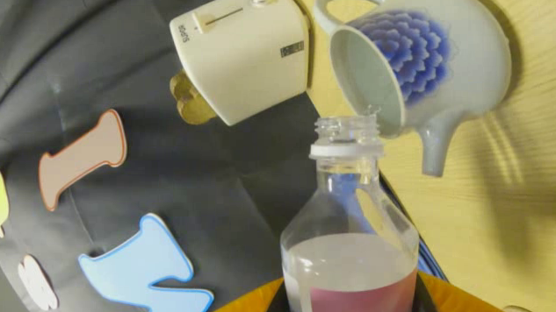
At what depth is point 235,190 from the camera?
53.8cm

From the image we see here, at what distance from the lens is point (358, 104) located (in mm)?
138

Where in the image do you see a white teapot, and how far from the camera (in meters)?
(434, 61), 0.090 meters

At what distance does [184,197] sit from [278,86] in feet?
1.010

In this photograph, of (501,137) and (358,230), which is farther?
(501,137)

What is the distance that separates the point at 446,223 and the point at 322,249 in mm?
230

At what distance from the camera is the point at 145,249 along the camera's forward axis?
0.529m

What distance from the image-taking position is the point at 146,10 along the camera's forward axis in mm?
618

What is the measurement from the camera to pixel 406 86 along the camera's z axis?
0.300 ft

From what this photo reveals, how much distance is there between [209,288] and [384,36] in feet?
1.921

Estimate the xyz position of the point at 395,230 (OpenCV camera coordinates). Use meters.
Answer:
(0.049, 0.036, 0.107)

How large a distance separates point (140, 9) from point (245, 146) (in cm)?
56.6

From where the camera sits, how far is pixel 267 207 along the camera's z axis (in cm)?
53.1

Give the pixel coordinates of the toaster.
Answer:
[242, 51]

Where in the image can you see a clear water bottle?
(352, 267)

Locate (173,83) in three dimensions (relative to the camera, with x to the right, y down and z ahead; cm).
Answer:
(-16.0, -11.9, 38.8)

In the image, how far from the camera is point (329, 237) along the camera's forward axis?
0.109 m

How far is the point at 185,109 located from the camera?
0.428 metres

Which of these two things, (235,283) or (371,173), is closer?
(371,173)

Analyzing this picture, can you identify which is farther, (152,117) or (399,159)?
(152,117)
